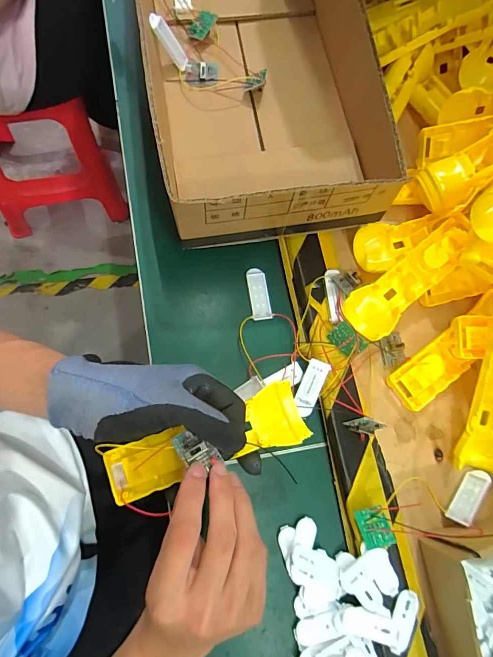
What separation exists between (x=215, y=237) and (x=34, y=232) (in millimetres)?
1004

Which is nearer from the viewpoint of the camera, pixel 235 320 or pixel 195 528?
pixel 195 528

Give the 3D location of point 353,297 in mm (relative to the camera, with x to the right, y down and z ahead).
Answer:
(105, -31, 380)

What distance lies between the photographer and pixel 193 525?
0.226 meters

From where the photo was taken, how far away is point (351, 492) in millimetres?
356

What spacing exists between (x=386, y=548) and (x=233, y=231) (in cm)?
32.5

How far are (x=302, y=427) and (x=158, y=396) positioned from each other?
5.00 inches

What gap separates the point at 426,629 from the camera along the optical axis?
0.340 m

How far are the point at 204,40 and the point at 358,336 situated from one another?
0.402 metres

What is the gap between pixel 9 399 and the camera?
284 mm

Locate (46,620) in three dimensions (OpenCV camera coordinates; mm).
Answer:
(-188, 274, 337)

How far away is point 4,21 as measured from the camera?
602mm

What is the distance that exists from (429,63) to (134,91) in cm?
35.5

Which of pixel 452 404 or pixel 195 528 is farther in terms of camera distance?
pixel 452 404

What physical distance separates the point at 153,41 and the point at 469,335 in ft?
1.520

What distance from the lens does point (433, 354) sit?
1.317 ft

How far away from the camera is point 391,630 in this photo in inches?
12.85

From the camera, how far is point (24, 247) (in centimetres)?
112.1

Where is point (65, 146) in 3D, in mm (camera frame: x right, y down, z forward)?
(-597, -597, 1226)

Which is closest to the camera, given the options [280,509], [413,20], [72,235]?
[280,509]

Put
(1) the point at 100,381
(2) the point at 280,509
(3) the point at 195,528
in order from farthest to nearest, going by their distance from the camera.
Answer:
(2) the point at 280,509, (1) the point at 100,381, (3) the point at 195,528

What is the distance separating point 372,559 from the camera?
0.340m
